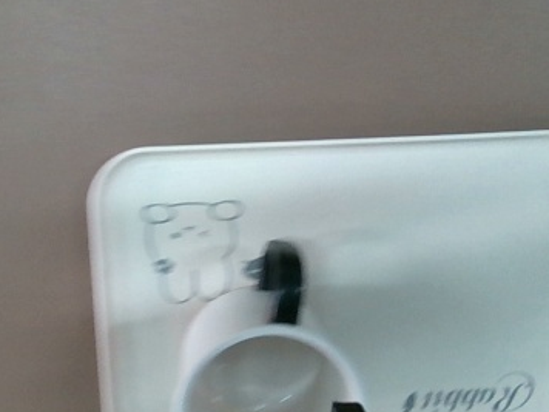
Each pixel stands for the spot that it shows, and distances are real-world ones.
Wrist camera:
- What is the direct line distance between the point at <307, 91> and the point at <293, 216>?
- 76 mm.
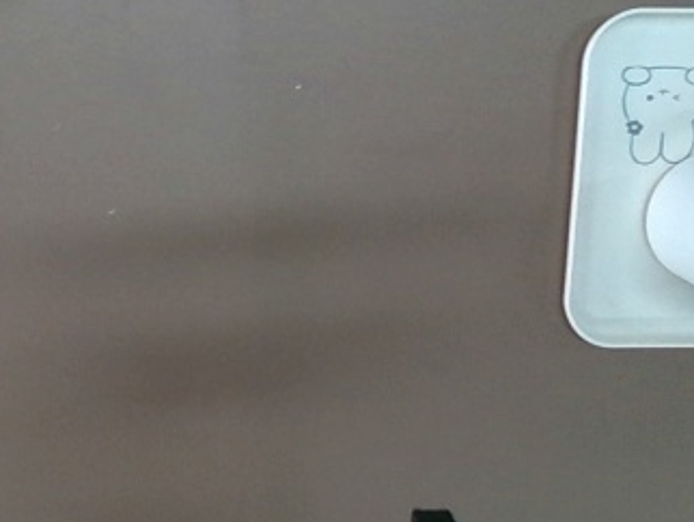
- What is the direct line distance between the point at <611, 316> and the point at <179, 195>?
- 297 mm.
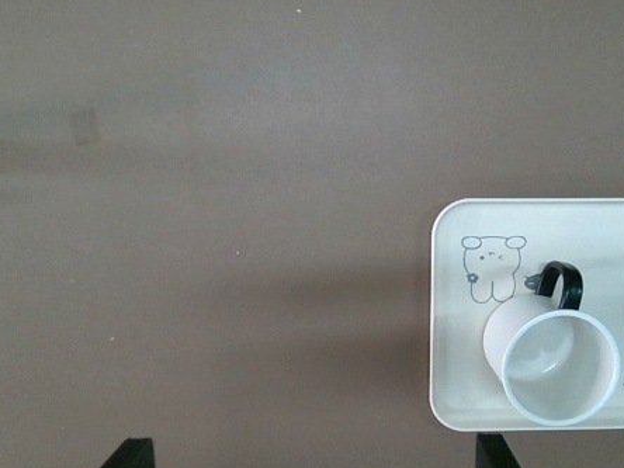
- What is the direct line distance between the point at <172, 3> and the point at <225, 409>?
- 371 mm.
